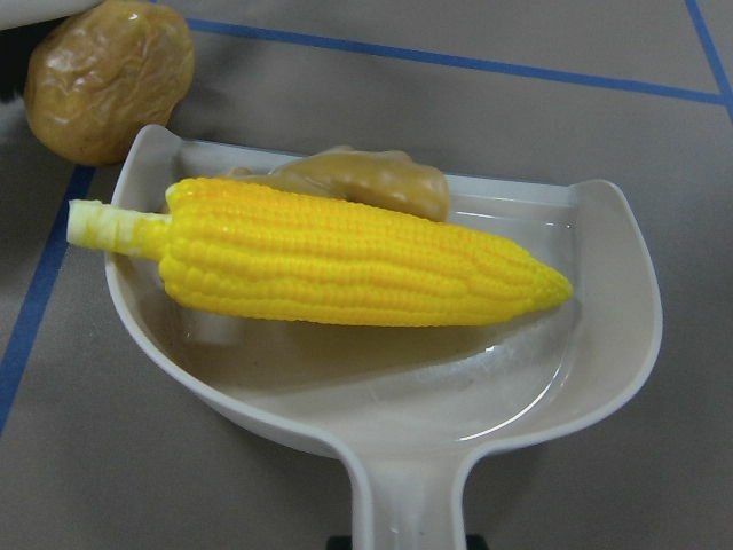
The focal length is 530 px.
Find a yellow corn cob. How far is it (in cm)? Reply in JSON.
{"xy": [241, 249], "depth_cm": 18.2}
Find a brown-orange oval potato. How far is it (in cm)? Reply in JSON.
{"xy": [110, 73], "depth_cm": 24.2}
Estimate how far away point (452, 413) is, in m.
0.23
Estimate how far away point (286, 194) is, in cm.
20.0
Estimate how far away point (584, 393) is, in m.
0.23
